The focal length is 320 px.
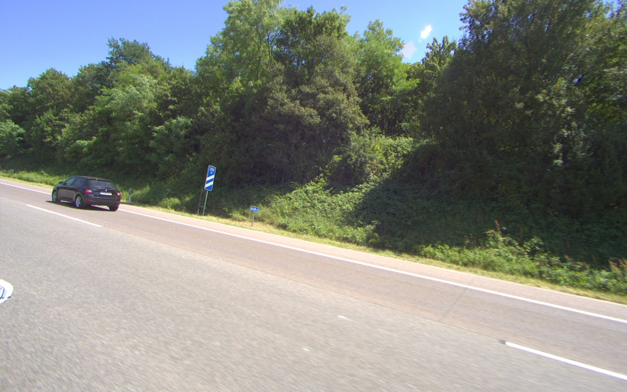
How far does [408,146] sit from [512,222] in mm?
8998

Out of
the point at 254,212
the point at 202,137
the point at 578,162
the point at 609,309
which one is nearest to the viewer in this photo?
the point at 609,309

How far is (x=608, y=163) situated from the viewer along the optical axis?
41.9ft

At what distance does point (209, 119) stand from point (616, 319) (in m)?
28.5

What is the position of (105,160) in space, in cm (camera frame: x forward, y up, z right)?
(3365, 442, -2187)

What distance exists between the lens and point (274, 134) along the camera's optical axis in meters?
24.6

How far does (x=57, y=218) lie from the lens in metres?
10.8

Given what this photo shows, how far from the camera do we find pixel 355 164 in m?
20.2

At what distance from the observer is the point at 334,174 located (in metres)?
21.9

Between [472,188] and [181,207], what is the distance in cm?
1824

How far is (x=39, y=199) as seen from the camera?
17.1 m

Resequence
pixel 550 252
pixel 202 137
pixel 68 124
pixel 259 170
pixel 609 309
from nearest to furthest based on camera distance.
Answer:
pixel 609 309
pixel 550 252
pixel 259 170
pixel 202 137
pixel 68 124

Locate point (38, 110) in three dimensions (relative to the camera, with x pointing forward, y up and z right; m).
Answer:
(46.47, 13.08, -39.83)

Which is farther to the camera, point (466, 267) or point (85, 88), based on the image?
point (85, 88)

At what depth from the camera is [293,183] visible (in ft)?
74.5

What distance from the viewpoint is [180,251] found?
25.7ft

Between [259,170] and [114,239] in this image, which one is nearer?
[114,239]

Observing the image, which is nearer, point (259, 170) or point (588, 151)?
point (588, 151)

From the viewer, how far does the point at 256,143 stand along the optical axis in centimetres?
2332

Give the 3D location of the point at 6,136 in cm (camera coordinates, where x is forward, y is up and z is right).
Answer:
(5124, 1046, -4905)

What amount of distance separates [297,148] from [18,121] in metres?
60.2

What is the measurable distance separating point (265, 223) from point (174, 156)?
46.6ft

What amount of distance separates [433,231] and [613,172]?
7111 millimetres
